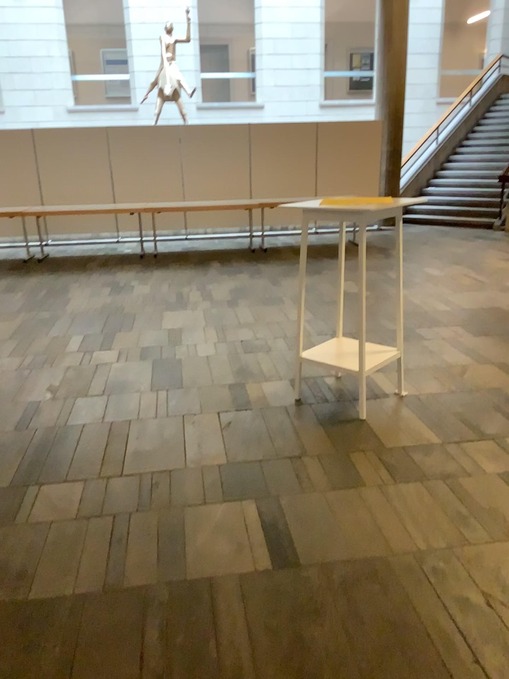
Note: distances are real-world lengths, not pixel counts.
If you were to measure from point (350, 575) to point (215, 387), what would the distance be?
185 cm

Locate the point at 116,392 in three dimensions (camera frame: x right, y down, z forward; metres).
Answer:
(-0.91, 0.36, 3.67)

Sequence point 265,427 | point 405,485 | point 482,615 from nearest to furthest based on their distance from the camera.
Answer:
1. point 482,615
2. point 405,485
3. point 265,427

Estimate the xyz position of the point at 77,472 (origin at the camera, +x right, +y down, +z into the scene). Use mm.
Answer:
(-873, 657, 2748)

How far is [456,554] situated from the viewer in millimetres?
2131

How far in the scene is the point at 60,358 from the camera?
432 centimetres

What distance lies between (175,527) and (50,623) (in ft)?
1.96

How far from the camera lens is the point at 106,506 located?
8.11 feet

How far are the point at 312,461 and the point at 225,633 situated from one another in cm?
112

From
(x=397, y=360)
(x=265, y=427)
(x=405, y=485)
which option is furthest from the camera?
(x=397, y=360)

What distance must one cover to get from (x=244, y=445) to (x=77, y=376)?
1582 mm

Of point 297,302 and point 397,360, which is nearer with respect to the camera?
point 297,302

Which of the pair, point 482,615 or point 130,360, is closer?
point 482,615

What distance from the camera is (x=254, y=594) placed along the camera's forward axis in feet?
6.43

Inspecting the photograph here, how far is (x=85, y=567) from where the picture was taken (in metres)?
2.11

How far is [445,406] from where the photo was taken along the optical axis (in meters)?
3.36

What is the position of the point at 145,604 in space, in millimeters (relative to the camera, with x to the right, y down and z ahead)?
(-376, 915, 1927)

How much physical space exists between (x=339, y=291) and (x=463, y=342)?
1.30 metres

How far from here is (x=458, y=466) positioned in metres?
2.71

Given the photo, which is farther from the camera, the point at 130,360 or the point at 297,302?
the point at 130,360

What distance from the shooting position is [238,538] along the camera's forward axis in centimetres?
225

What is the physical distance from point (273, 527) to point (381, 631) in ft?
2.07

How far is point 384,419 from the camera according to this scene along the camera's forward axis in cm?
322
